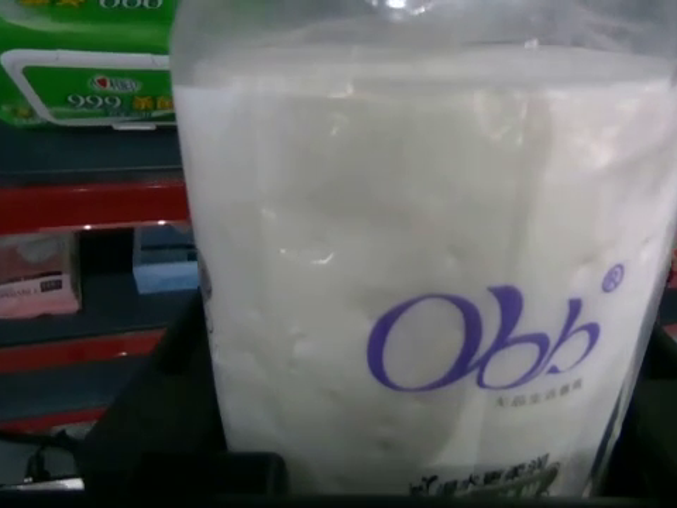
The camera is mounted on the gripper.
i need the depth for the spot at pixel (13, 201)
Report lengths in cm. About 34 centimeters.
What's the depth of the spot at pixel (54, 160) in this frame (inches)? About 14 inches.
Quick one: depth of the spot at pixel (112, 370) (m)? About 1.04 meters.
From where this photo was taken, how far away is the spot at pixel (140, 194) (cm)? About 36 centimeters.
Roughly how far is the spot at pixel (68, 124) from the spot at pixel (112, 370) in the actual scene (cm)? About 84 centimeters.
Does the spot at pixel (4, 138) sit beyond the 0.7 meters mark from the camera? Nope.
